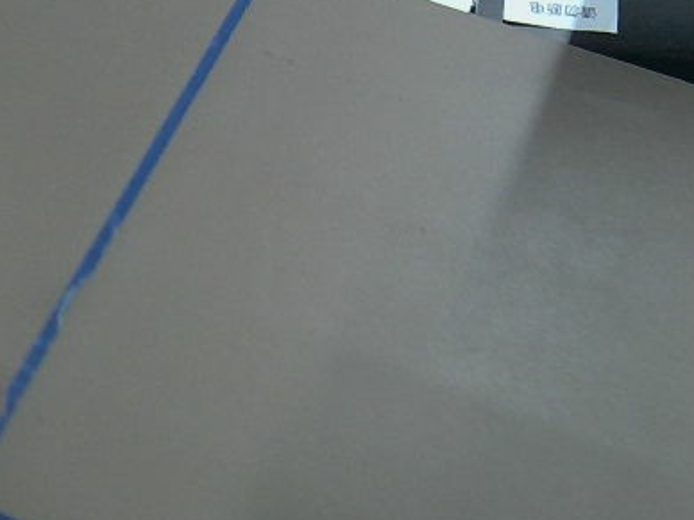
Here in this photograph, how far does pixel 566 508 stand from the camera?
0.422 m

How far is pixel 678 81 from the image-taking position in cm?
52.4

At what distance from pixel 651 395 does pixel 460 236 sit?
0.460ft

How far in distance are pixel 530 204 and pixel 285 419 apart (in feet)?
0.634

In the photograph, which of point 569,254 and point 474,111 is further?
point 474,111

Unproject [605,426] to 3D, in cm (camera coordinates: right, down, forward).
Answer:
(14.0, 9.0, 43.9)

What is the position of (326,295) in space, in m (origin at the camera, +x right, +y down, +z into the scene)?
(-0.012, 0.021, 0.478)

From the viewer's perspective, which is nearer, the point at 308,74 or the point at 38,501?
the point at 38,501

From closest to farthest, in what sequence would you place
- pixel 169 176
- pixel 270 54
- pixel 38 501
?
1. pixel 38 501
2. pixel 169 176
3. pixel 270 54

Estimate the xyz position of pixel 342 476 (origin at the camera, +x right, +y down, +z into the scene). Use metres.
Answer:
(-0.002, 0.115, 0.434)

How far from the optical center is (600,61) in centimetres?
53.5

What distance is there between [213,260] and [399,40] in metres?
0.192

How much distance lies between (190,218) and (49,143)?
107 millimetres

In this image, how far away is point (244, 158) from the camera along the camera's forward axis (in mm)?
518

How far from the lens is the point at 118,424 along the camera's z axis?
1.484 ft

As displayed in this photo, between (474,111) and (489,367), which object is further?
(474,111)

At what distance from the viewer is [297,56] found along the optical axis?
21.56 inches

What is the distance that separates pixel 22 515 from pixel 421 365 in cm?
22.7

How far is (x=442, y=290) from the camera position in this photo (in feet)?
1.561

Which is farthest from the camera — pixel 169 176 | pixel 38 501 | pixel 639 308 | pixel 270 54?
pixel 270 54

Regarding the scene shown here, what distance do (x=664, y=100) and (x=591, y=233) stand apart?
106 mm

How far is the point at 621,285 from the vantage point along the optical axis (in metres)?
0.471

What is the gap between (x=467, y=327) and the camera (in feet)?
1.528
